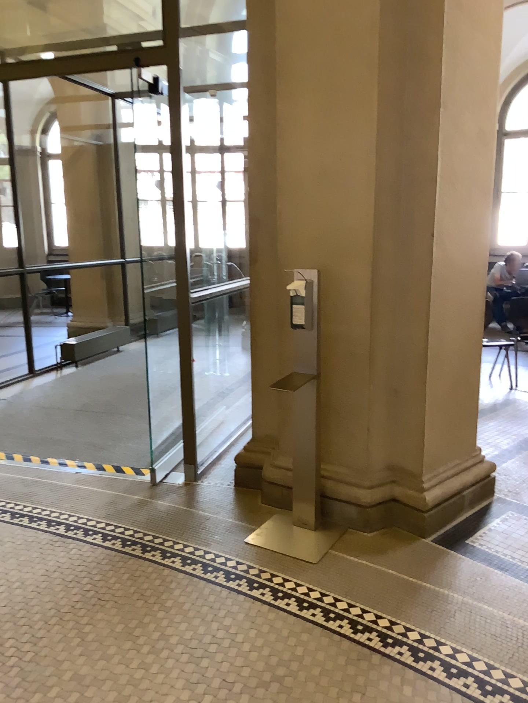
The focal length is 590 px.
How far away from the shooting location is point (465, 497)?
324 centimetres

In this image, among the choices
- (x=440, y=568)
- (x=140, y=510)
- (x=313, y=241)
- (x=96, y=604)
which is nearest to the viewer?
(x=96, y=604)

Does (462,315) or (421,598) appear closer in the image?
(421,598)

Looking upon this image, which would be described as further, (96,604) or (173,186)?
(173,186)

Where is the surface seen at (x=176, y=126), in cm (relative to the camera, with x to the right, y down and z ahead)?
(-49, -123, 322)

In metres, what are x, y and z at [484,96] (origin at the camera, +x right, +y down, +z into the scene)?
(1.10, -1.27, 2.93)

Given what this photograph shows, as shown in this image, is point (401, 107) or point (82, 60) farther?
point (82, 60)

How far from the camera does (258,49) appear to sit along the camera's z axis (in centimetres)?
311

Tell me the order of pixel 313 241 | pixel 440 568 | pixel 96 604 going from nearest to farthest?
pixel 96 604
pixel 440 568
pixel 313 241

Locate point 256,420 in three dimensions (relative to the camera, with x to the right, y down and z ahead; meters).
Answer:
(-0.06, 0.43, 3.59)

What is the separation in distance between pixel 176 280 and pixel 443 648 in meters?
2.30

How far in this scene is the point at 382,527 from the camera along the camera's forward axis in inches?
118

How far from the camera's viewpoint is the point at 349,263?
2.88 meters

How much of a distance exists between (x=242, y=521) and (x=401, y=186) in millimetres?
1895

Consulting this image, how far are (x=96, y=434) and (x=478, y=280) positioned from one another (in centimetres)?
291

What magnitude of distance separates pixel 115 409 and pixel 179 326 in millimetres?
1841

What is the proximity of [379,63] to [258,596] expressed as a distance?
8.01 feet

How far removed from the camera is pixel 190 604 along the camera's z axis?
2426mm

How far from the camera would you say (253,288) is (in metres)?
3.52

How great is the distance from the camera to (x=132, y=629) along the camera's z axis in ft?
7.47

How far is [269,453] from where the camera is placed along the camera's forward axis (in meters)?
3.44

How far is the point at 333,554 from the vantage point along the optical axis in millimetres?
2775

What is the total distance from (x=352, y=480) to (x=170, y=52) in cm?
247
